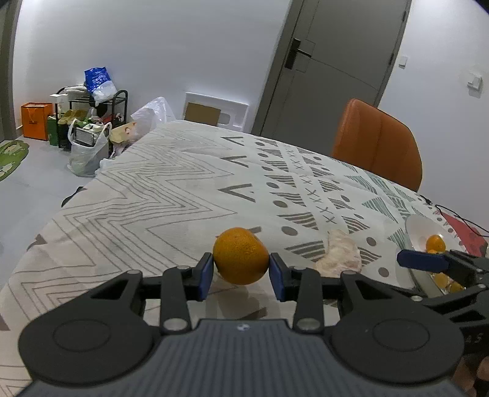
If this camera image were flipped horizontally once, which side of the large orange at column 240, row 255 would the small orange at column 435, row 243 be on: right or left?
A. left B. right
A
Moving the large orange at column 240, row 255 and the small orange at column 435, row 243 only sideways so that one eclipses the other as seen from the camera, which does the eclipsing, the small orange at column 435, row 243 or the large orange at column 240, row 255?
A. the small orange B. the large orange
B
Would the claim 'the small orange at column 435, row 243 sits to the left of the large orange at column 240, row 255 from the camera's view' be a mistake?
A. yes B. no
A
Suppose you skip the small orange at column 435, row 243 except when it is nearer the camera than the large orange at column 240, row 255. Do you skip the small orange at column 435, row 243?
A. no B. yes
B
